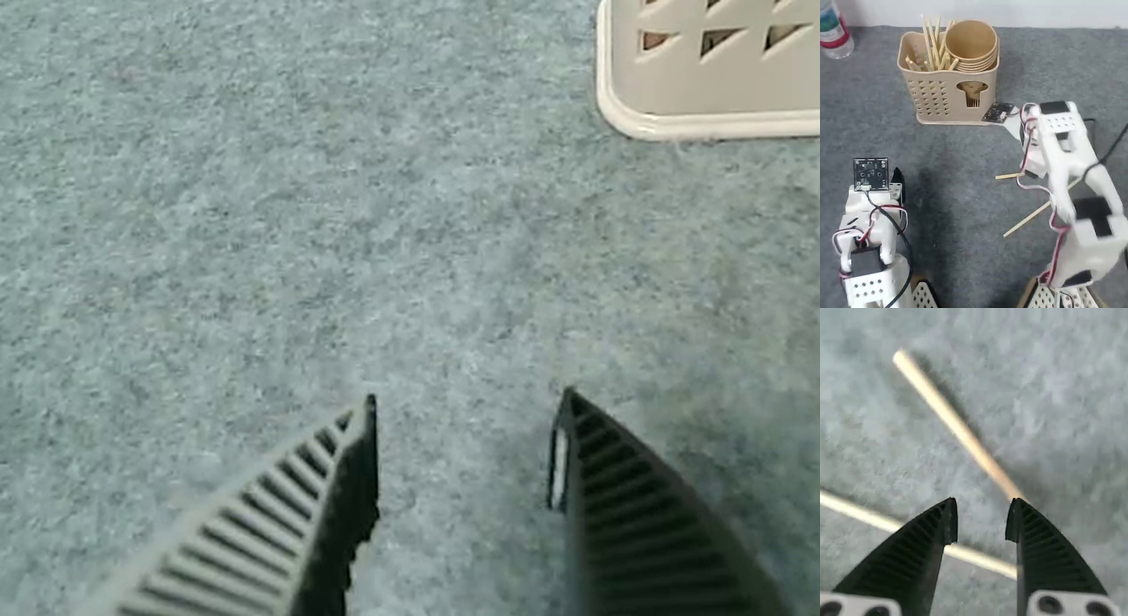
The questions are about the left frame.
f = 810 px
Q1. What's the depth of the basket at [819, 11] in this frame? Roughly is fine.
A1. 19 cm.

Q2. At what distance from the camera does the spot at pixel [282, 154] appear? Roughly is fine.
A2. 23 cm.

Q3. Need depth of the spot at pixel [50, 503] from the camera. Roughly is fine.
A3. 19 cm.

